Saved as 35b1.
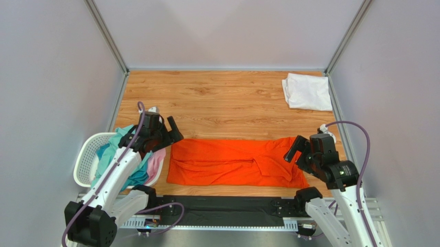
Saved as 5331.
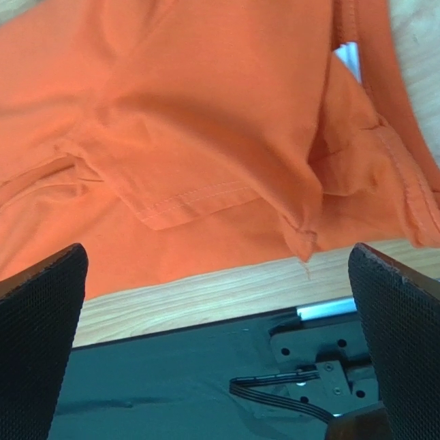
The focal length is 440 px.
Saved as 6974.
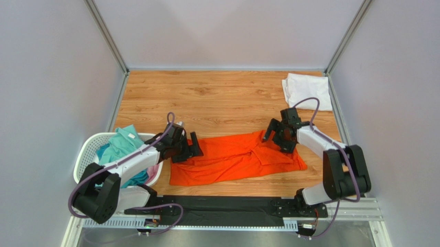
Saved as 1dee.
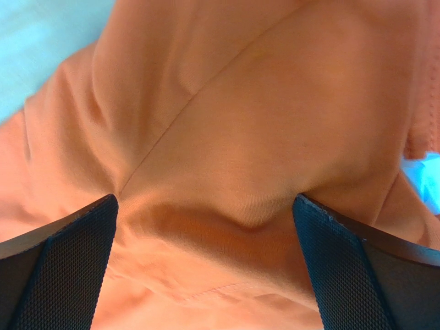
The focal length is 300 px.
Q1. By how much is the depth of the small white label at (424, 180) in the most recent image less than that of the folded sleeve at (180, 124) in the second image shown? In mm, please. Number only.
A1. 146

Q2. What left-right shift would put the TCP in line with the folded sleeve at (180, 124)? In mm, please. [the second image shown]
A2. 25 left

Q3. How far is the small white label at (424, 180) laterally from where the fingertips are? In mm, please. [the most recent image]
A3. 90 right

